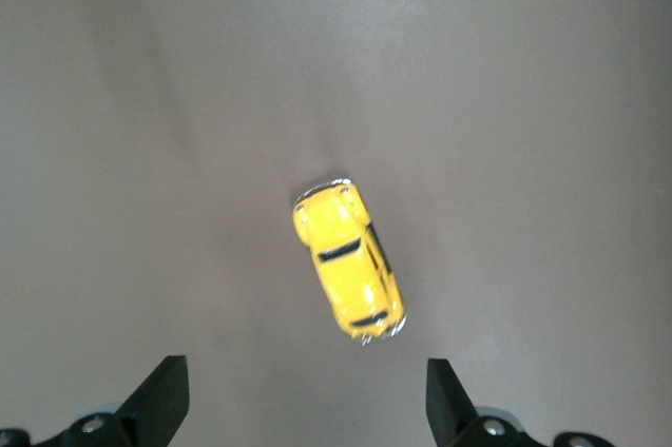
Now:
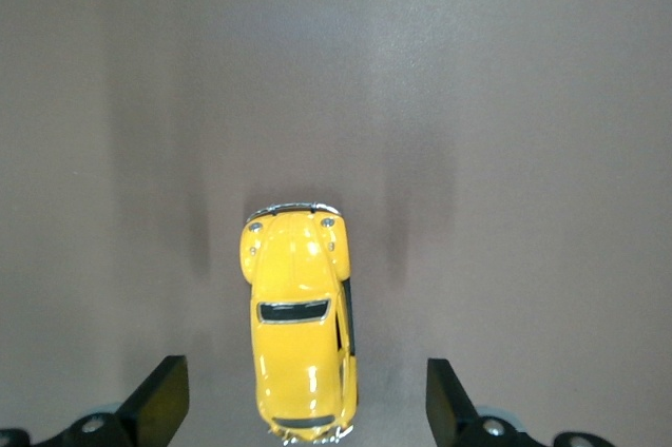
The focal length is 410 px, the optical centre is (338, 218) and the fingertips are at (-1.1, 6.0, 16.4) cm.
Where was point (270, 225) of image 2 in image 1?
[309, 204]
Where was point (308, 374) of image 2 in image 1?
[363, 289]
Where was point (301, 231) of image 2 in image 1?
[329, 201]
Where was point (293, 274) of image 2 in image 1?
[333, 229]
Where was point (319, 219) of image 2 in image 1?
[338, 190]
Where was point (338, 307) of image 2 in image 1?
[367, 241]
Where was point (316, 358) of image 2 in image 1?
[363, 276]
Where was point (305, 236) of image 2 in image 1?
[333, 203]
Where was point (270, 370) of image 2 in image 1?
[338, 293]
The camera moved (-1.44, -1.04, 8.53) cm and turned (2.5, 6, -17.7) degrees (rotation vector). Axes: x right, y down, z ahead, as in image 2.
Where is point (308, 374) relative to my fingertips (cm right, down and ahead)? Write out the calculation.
In image 1: (363, 289)
Lens distortion: small
With the camera's turn undone = (363, 289) rotated by (-2.5, -6, 17.7) degrees = (295, 305)
Parallax in y = 305 - 374 = -69 px
Pixels from centre = 305 - 218 = 87 px
Depth = (focal length * move down - pixels from centre * move ahead) / parallax = (410 * (-1.04) - 87 * 8.53) / (-69) = (-426.4 - 742.11) / (-69) = -1168.51 / (-69) = 16.9 cm
Right of the camera = (x - centre x) * depth / focal length = (308 - 338) * 16.9 / 410 = -1.2 cm
Down from the camera = (y - centre y) * depth / focal length = (374 - 218) * 16.9 / 410 = 6.4 cm
Offset = (right, down, depth) - fingertips = (-1.2, 6.4, 16.9) - (-1.1, 6.0, 16.4) = (-0.1, 0.4, 0.5) cm
Would closing now pinch that exact spot? maybe
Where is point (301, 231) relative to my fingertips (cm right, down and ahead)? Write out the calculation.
In image 1: (329, 201)
Lens distortion: small
With the camera's turn undone = (329, 201) rotated by (-2.5, -6, 17.7) degrees = (289, 210)
Parallax in y = 210 - 231 = -21 px
Pixels from centre = 210 - 218 = -8 px
Depth = (focal length * move down - pixels from centre * move ahead) / parallax = (410 * (-1.04) - (-8) * 8.53) / (-21) = (-426.4 - (-68.24)) / (-21) = -358.16 / (-21) = 17.1 cm
Right of the camera = (x - centre x) * depth / focal length = (301 - 338) * 17.1 / 410 = -1.5 cm
Down from the camera = (y - centre y) * depth / focal length = (231 - 218) * 17.1 / 410 = 0.5 cm
Offset = (right, down, depth) - fingertips = (-1.5, 0.5, 17.1) - (-1.1, 6.0, 16.4) = (-0.4, -5.5, 0.7) cm
Would closing now pinch that exact spot? no
